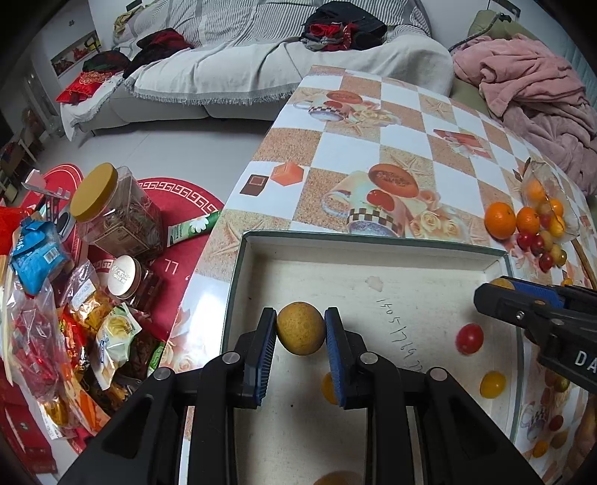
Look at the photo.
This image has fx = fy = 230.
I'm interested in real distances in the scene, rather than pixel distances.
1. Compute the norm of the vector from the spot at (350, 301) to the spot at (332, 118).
0.227 m
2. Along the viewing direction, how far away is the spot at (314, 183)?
0.202 m
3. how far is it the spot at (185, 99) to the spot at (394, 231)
1.080 m
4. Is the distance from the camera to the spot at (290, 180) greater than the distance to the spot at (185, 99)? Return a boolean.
False
